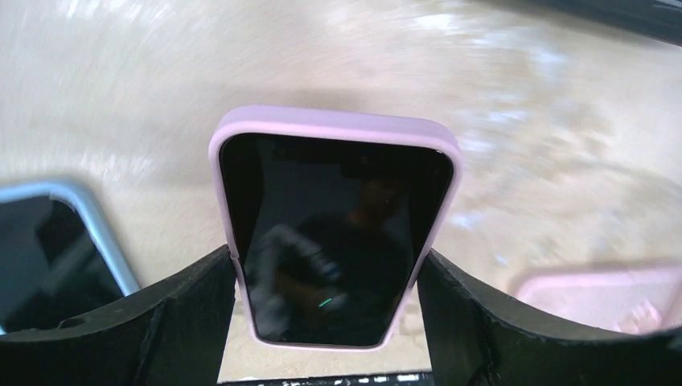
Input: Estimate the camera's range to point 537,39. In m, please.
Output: Around 0.183 m.
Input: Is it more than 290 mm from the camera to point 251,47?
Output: No.
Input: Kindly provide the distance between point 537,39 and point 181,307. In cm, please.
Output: Around 20.7 cm.
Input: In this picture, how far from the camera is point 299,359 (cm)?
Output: Around 25.6 cm.
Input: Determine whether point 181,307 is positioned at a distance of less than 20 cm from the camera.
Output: Yes.
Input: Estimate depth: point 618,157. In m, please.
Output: Around 0.220 m.
